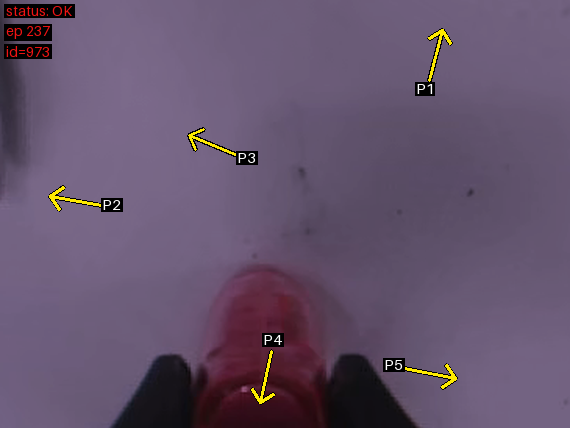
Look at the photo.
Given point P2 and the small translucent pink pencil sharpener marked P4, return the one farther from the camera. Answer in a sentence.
That's point P2.
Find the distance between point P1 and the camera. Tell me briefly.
0.122 meters from the camera.
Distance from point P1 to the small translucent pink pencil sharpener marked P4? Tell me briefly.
roughly 0.064 meters
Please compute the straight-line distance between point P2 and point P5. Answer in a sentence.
It's about 0.079 meters.
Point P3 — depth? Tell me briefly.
Maybe 0.127 meters.
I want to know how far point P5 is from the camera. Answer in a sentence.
Point P5 sits about 0.142 meters away.
